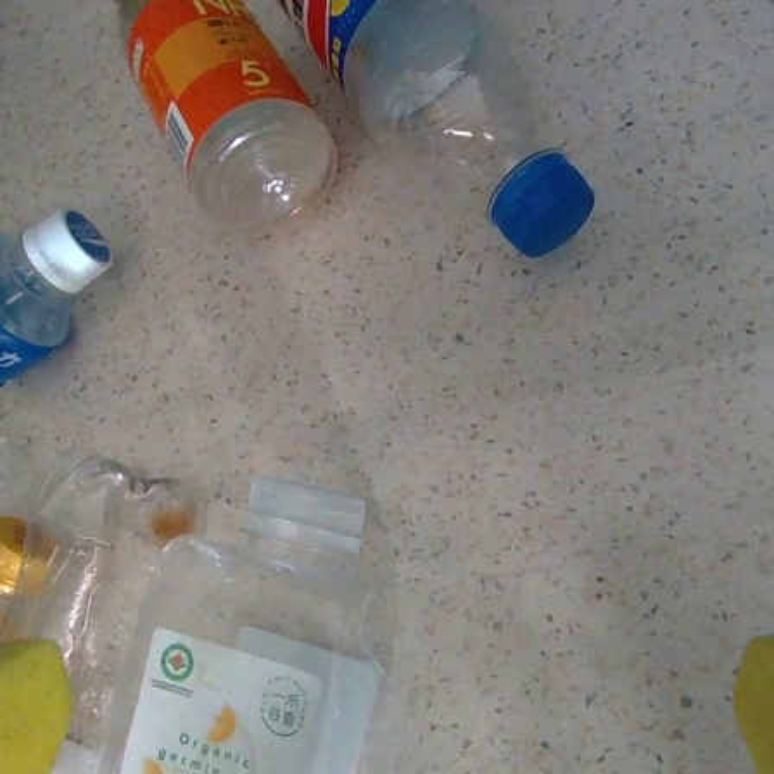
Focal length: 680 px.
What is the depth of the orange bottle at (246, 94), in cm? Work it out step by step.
True size ≈ 5.3 cm
Edges: (169, 137), (291, 69)
Size in pixels = √((291 − 169)² + (137 − 69)²) = 140 px
Depth = focal length × true size ÷ size in pixels = 680 × 5.3 ÷ 140 = 25.7 cm
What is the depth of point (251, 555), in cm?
21.8
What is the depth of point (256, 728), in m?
0.20
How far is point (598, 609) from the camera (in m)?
0.22
